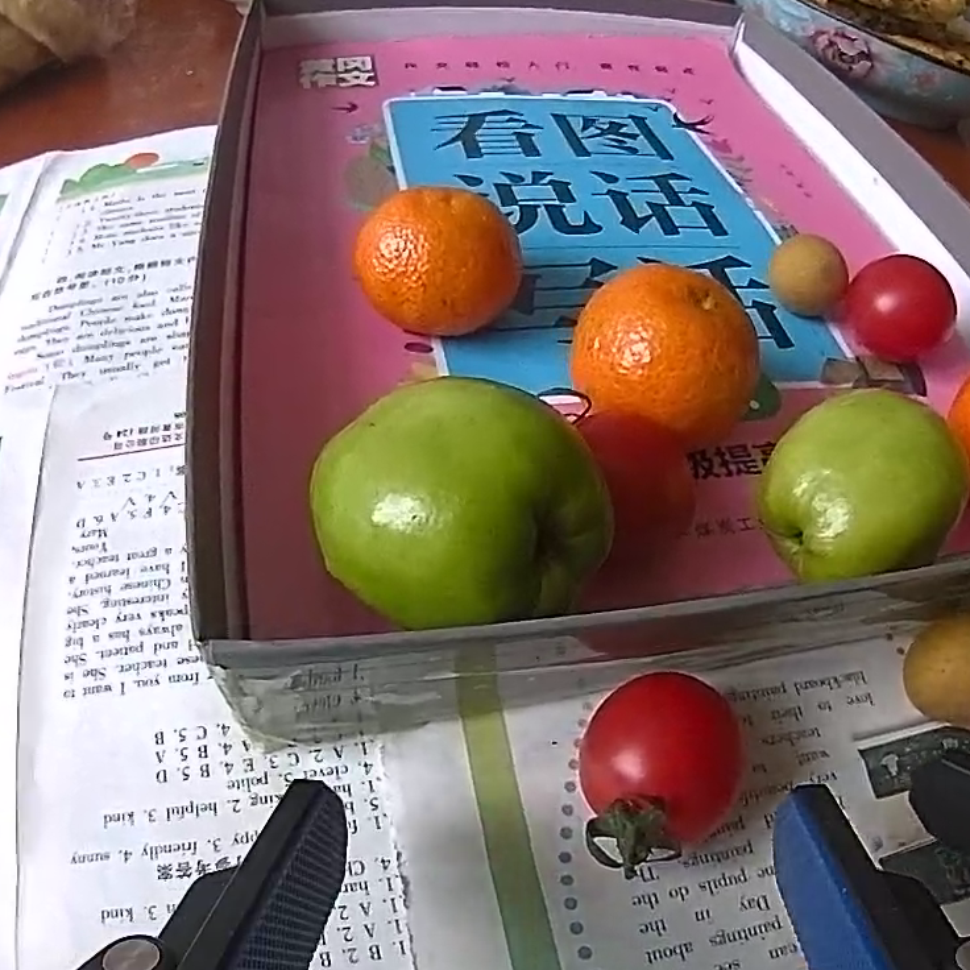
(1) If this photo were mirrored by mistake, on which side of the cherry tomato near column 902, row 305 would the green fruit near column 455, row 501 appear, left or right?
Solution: right
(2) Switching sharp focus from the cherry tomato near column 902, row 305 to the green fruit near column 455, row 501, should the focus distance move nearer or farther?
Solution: nearer
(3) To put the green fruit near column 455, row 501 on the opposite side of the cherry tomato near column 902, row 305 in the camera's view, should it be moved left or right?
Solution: right
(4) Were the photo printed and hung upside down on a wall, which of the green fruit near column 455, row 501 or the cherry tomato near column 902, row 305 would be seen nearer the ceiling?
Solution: the green fruit
